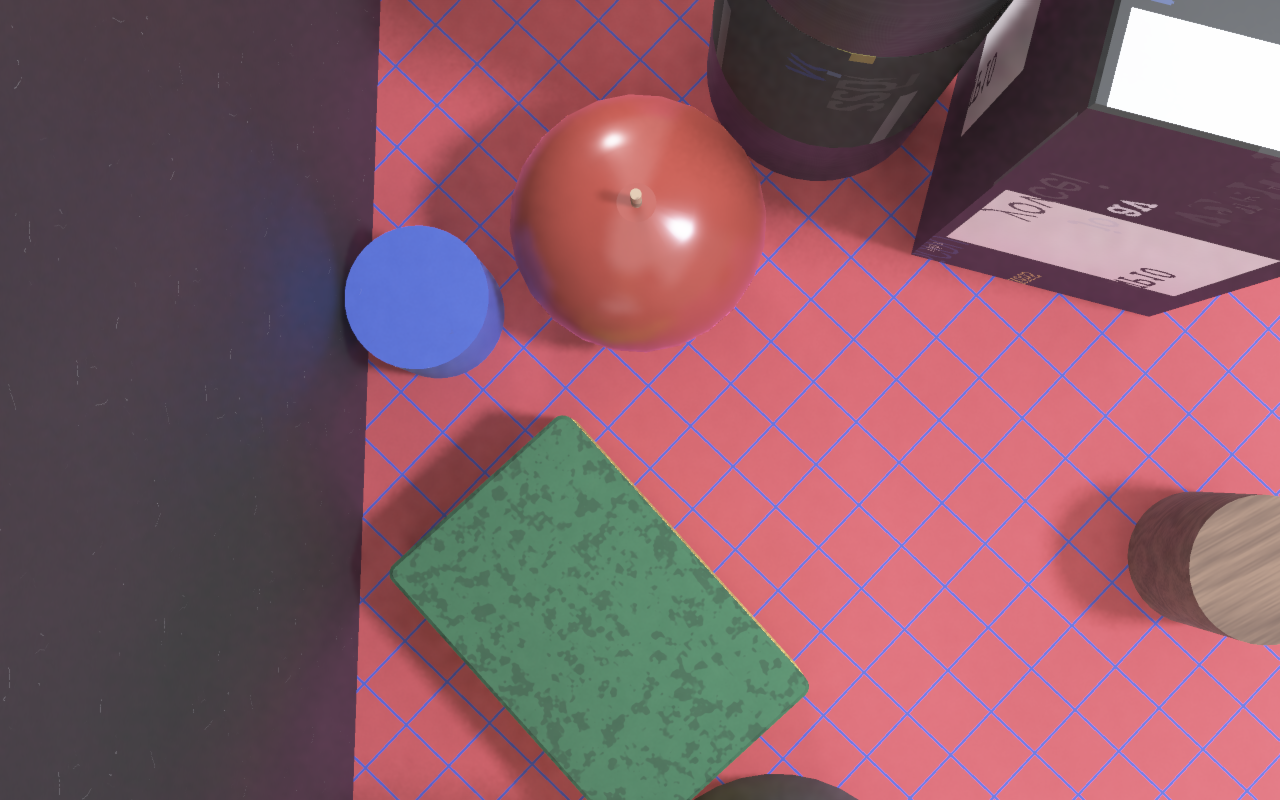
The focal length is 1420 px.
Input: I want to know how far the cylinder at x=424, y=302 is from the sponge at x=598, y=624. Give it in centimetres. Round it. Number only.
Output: 9
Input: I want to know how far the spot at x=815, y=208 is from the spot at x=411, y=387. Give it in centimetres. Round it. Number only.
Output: 12
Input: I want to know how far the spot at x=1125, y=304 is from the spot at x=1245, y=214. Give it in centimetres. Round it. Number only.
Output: 11
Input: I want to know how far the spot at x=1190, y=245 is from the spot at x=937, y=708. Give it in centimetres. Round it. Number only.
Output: 14
